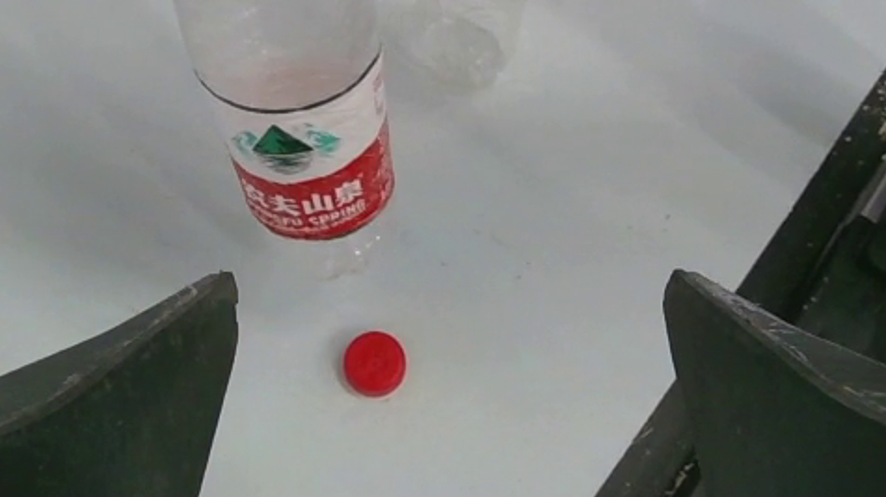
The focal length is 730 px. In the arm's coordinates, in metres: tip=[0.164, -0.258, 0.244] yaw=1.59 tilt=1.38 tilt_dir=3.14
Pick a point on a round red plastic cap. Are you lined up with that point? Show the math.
Round red plastic cap: pixel (373, 362)
Where the gripper would land, going straight down: (408, 471)
Gap right in the picture ≈ -0.020 m
Gap up in the picture ≈ 0.051 m
Picture right, in the arm's axes = (cos(yaw), sin(yaw)) = (cos(1.59), sin(1.59)) = (-0.019, 1.000)
Picture up, in the arm's axes = (-sin(yaw), cos(yaw)) = (-1.000, -0.019)
Move = gap right * picture right + gap up * picture up = -0.020 * (-0.019, 1.000) + 0.051 * (-1.000, -0.019) = (-0.051, -0.021) m
Target = tip + move = (0.164, -0.258) + (-0.051, -0.021) = (0.113, -0.279) m
Length of the move = sqrt((-0.051)^2 + (-0.021)^2) = 0.055 m
Lined up (within 0.02 m)? 0.055 >= 0.02, so no
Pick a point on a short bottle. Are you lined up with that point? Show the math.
Short bottle: pixel (274, 4)
Where the gripper would land, going straight down: (408, 471)
Gap right in the picture ≈ -0.051 m
Gap up in the picture ≈ 0.104 m
Picture right, in the arm's axes = (cos(yaw), sin(yaw)) = (cos(1.59), sin(1.59)) = (-0.019, 1.000)
Picture up, in the arm's axes = (-sin(yaw), cos(yaw)) = (-1.000, -0.019)
Move = gap right * picture right + gap up * picture up = -0.051 * (-0.019, 1.000) + 0.104 * (-1.000, -0.019) = (-0.103, -0.053) m
Target = tip + move = (0.164, -0.258) + (-0.103, -0.053) = (0.061, -0.311) m
Length of the move = sqrt((-0.103)^2 + (-0.053)^2) = 0.116 m
Lined up (within 0.02 m)? 0.116 >= 0.02, so no
